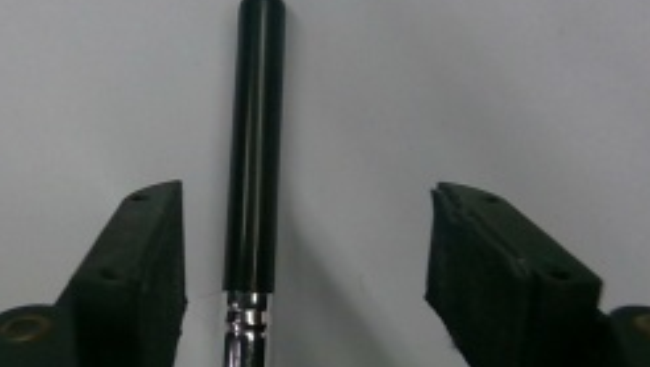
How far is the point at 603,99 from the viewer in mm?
153

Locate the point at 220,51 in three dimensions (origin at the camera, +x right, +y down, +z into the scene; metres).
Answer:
(-0.027, -0.034, 0.145)

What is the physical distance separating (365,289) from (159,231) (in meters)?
0.069

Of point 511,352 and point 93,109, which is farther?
point 93,109

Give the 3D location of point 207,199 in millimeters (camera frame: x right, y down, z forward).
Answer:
(-29, 4, 139)

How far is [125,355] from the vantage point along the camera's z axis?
67 millimetres

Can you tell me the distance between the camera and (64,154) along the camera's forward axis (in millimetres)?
137

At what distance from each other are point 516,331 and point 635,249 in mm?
87

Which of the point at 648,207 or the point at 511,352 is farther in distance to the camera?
the point at 648,207

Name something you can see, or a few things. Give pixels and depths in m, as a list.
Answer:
- makeup brush (252, 159): 0.132 m

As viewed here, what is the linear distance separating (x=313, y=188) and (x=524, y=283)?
74mm

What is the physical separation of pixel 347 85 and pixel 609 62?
67 millimetres

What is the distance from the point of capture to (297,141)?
0.144 m

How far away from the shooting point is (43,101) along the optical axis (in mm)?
139

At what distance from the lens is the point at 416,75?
0.149 m

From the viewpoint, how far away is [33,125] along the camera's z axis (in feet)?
0.452

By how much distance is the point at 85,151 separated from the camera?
0.453ft
